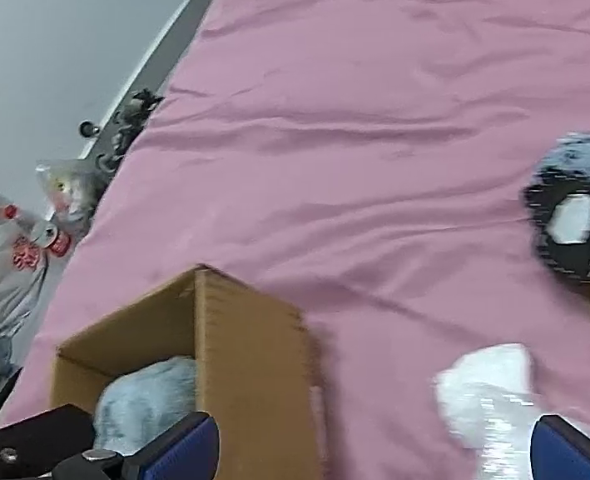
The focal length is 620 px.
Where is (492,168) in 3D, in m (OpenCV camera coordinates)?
(0.118, -0.044, 0.359)

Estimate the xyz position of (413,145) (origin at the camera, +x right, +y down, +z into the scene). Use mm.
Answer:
(78, -63, 405)

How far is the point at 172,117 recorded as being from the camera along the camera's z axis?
61.2 centimetres

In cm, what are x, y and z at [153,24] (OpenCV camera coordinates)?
(-39.7, -58.7, 160.7)

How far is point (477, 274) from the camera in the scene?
0.327m

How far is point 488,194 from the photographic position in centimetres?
34.9

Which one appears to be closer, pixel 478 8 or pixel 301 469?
pixel 301 469

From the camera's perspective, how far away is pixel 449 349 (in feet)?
1.041

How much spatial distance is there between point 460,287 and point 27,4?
4.578 feet

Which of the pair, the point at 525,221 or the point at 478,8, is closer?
the point at 525,221

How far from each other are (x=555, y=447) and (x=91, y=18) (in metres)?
1.603

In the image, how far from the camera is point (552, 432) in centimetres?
11.0

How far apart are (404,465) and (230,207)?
25.6cm

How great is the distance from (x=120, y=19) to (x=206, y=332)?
4.757 feet

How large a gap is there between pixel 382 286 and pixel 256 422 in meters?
0.117

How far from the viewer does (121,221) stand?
1.879ft

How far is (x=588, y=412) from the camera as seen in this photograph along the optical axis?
257 millimetres

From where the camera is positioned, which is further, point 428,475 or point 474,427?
point 428,475

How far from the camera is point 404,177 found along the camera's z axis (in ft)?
1.297

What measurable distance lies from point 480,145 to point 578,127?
6.4 centimetres

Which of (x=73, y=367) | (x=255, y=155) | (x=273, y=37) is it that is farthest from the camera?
(x=273, y=37)

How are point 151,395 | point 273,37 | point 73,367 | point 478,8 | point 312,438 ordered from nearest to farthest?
point 312,438, point 151,395, point 73,367, point 478,8, point 273,37

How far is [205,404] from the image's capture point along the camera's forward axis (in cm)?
27.6
